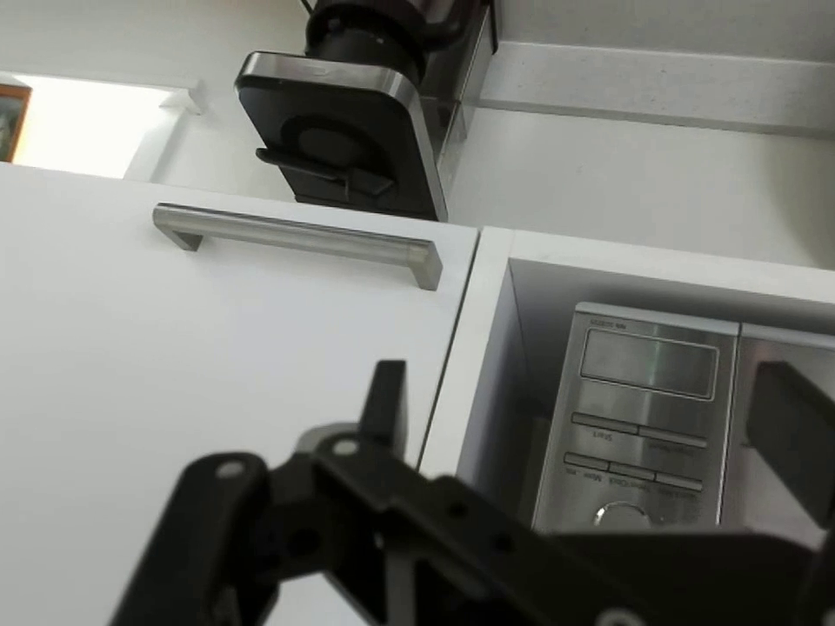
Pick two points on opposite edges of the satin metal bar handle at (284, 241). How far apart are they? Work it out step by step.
Real size ≈ 17.1 cm
Edge pixels: (153, 220), (442, 267)
Apparent size = sqrt((442 - 153)^2 + (267 - 220)^2) = 293 px
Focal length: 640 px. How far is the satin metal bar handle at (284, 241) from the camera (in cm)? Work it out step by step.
Depth = focal length * real size / apparent size = 640 * 17.1 / 293 = 37.4 cm
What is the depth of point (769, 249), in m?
0.731
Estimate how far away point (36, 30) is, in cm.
108.8
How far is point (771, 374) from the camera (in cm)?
15.0
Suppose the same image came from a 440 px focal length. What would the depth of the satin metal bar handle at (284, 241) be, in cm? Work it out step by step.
Depth = focal length * real size / apparent size = 440 * 17.1 / 293 = 25.7 cm
